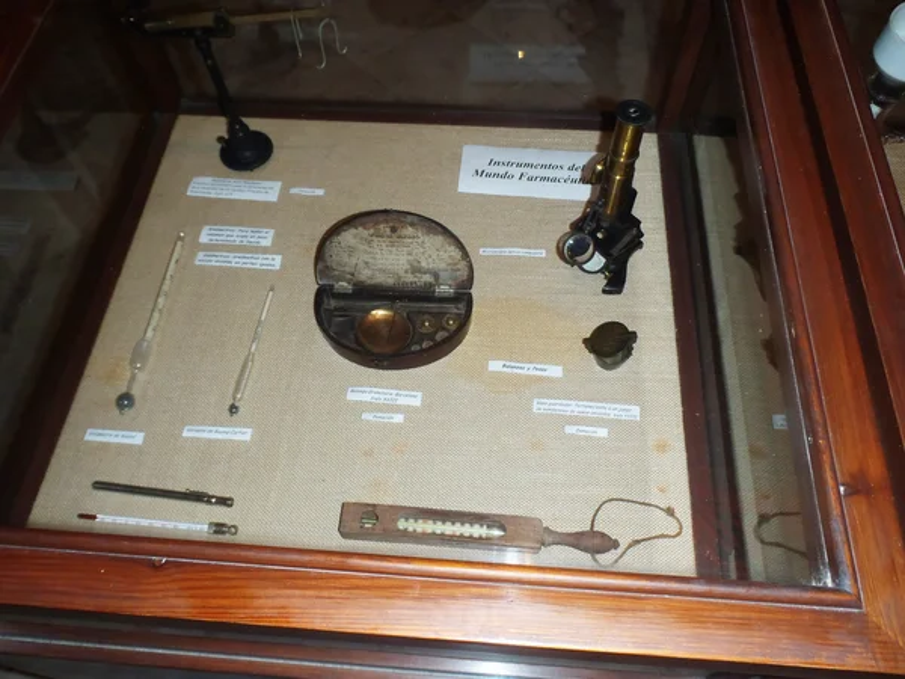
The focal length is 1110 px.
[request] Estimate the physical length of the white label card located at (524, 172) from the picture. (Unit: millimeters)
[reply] 164
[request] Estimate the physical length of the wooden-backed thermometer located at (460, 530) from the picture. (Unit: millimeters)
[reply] 274
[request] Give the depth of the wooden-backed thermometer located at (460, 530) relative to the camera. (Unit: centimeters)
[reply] 108.5
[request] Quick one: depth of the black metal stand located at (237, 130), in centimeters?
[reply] 137.6
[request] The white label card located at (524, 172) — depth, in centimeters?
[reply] 137.2
